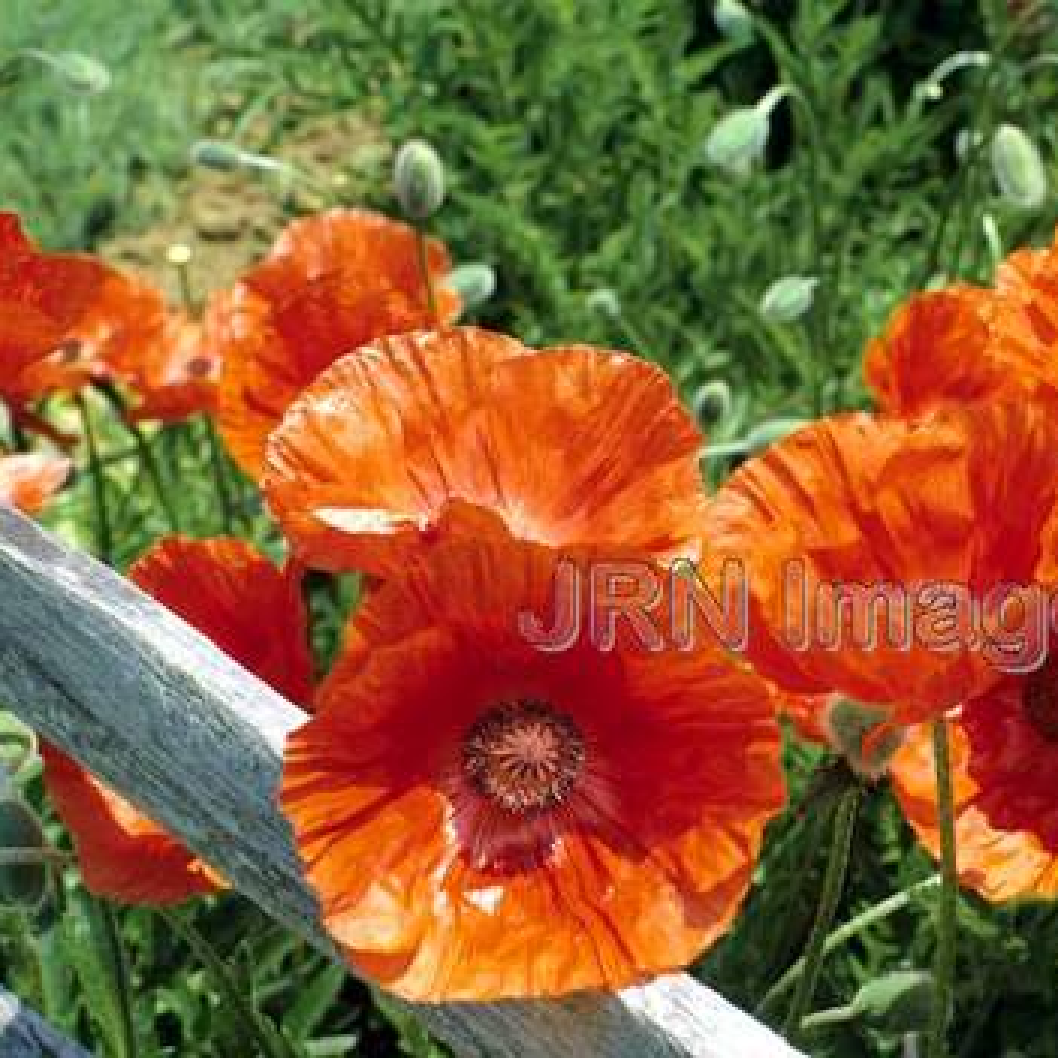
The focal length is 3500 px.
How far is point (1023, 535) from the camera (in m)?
0.84
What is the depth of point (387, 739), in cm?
83.1
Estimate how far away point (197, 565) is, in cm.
95.0
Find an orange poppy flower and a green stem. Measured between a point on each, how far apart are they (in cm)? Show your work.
Orange poppy flower: at (525, 791), depth ≈ 85.3 cm
Green stem: at (941, 923), depth ≈ 88.4 cm
Gap across the image ≈ 10.8 cm
Depth gap = 88.4 - 85.3 = 3.1 cm
Straight-line distance = √(gap across the image² + depth gap²) = √(10.8² + 3.1²) = 11.2 cm
